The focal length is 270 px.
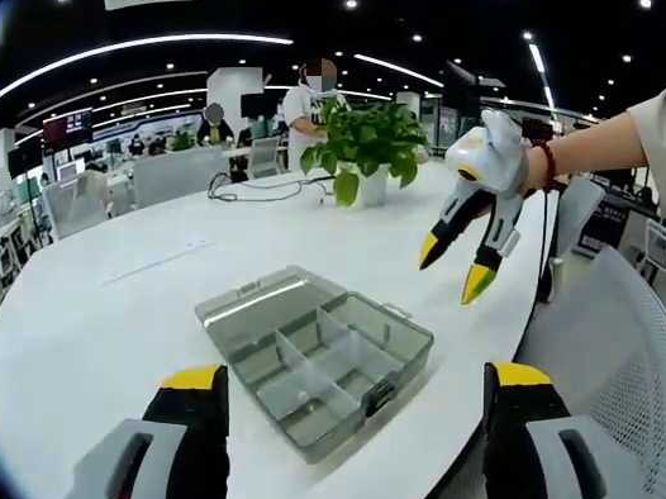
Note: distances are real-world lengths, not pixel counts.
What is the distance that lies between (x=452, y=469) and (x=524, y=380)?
14.8cm

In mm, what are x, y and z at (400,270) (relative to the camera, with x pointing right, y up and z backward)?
(113, -35, -436)

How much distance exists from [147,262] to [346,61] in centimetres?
578.7

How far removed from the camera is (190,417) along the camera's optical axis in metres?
0.065

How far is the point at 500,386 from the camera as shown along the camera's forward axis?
7.9 cm

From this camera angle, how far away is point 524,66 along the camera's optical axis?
3.149 metres

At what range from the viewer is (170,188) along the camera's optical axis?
1001 mm

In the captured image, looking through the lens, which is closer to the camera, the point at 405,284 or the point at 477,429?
the point at 477,429

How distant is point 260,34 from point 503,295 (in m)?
4.835

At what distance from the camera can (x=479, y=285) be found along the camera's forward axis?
25.3 cm

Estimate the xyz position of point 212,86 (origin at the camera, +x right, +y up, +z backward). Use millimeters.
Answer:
(-2547, 3302, -4326)

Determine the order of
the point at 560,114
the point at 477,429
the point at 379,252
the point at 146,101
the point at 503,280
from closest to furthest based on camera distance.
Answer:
1. the point at 477,429
2. the point at 503,280
3. the point at 379,252
4. the point at 560,114
5. the point at 146,101

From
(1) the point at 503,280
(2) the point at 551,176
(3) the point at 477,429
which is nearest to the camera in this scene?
(3) the point at 477,429

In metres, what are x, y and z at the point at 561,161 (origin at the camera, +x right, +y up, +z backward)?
(0.257, 0.102, -0.207)

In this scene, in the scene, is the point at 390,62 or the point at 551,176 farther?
the point at 390,62

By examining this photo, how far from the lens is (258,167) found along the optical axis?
2.900 meters

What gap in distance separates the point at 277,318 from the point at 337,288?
8.5cm

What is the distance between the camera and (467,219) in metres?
0.297

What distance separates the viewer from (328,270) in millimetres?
442

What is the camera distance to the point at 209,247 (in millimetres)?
532

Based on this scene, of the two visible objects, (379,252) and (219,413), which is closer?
(219,413)

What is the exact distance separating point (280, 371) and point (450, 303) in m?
0.245

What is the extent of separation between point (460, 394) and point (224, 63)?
6044 mm
